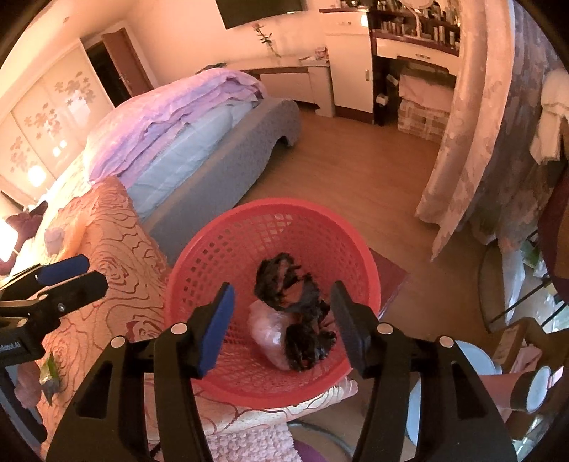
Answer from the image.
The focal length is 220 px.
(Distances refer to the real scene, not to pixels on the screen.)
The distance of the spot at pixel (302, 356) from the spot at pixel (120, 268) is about 9.5 inches.
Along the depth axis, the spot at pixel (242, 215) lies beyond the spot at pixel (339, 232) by 1.6 inches.
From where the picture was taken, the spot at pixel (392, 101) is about 42.5 inches away.
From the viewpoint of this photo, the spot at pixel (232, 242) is 10.3 inches away.
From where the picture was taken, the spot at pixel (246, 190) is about 41.1 inches away.
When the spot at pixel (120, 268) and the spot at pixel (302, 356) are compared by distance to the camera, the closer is the spot at pixel (120, 268).
